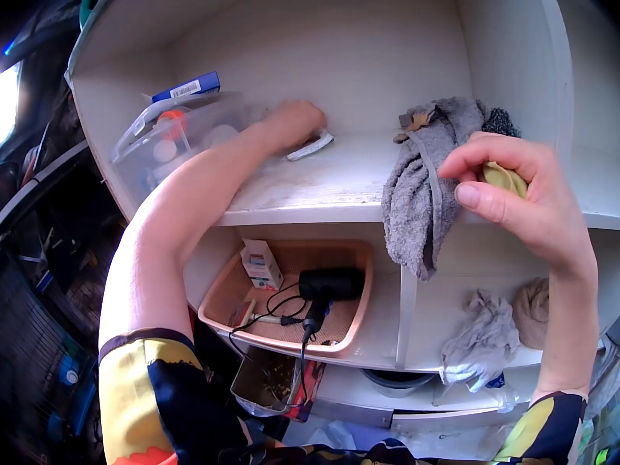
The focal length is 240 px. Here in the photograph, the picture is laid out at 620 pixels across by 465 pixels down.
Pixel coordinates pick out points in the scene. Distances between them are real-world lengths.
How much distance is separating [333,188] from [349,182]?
0.066 ft

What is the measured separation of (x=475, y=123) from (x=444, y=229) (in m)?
0.120

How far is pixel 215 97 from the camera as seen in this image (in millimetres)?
319

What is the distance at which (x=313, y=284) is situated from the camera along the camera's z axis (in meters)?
0.544

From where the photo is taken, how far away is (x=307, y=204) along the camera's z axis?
0.224 meters

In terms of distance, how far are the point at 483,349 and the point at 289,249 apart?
533mm

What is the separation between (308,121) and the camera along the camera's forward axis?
0.344 metres

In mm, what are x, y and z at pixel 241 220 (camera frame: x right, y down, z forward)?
(-75, -14, 252)

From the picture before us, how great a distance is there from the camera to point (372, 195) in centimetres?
20.8

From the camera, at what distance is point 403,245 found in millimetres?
174

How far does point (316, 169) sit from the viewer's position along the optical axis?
0.295 meters

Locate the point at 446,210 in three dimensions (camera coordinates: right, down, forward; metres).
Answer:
(0.104, -0.017, 0.160)

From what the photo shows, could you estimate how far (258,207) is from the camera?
0.811ft

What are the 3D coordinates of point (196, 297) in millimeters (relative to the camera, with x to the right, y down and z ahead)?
(-271, 151, 508)

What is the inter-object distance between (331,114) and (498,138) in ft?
1.195

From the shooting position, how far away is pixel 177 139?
0.883ft

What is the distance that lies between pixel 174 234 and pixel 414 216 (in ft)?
0.675
